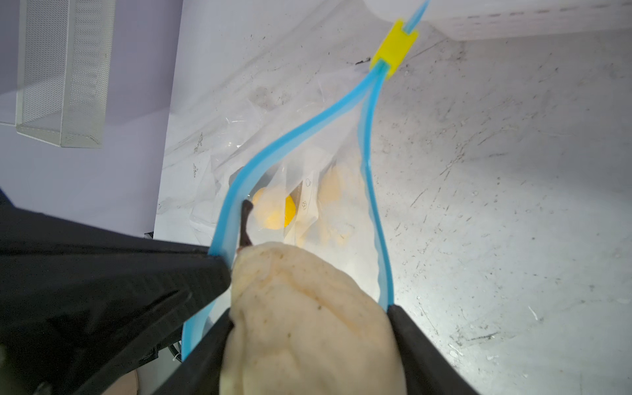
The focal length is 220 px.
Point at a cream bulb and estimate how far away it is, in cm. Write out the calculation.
Position in the image: (308, 308)
Endpoints: (231, 318), (388, 318)
Size in pixels = 388 - 231 = 157 px
Actual size: about 5.6 cm
Depth = focal length * actual size / size in pixels = 220 * 5.6 / 157 = 7.8 cm
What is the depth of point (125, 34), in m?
0.497
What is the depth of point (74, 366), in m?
0.080
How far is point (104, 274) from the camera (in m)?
0.070
